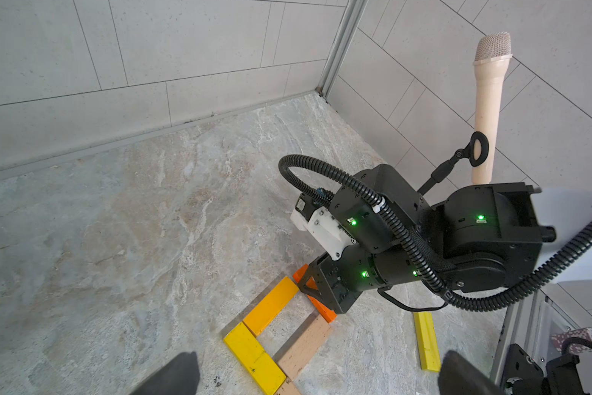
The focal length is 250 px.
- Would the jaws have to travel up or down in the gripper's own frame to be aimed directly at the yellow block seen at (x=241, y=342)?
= down
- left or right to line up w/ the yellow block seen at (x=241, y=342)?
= left
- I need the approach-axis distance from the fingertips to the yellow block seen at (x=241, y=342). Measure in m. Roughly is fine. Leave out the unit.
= 0.16
